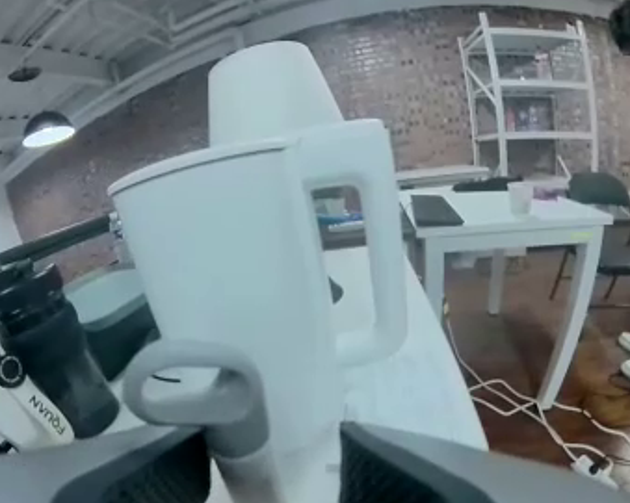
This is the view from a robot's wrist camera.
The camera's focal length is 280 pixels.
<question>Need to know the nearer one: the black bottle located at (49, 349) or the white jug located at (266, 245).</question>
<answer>white jug</answer>
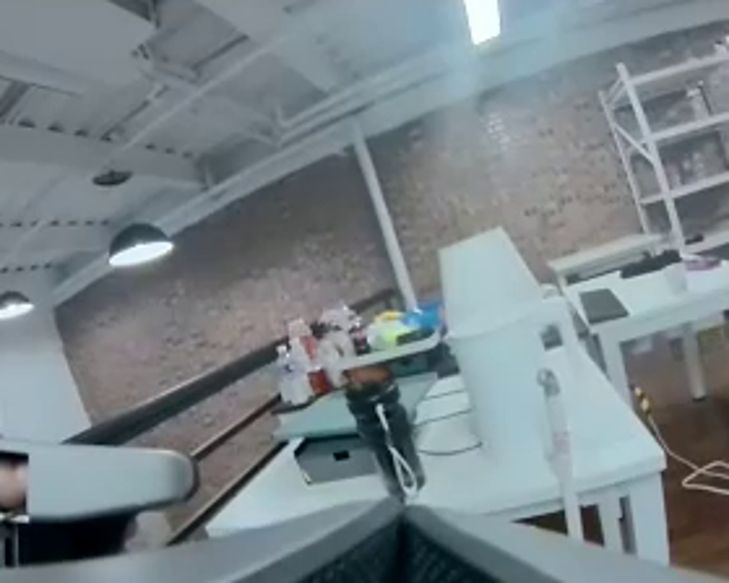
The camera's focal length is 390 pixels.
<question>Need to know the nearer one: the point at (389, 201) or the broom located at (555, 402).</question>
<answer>broom located at (555, 402)</answer>
